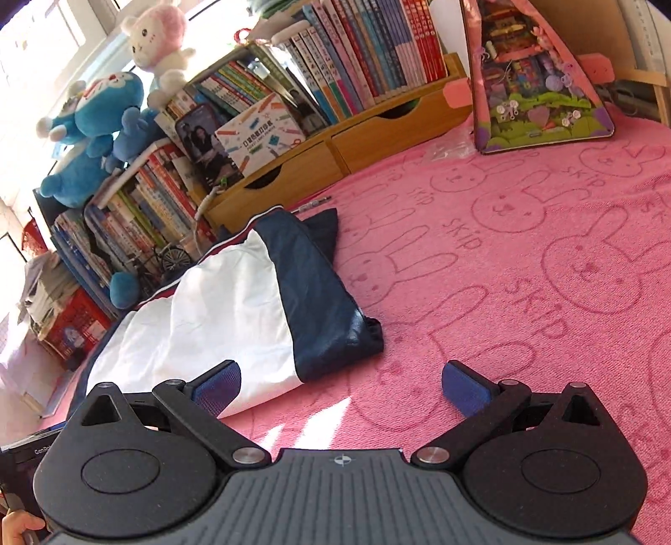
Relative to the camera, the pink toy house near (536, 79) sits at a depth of 23.4 cm.
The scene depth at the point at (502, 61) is 24.0 cm.
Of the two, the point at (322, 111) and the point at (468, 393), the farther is the point at (322, 111).
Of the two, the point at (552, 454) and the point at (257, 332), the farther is the point at (257, 332).
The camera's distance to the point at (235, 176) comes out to 49.7 cm.
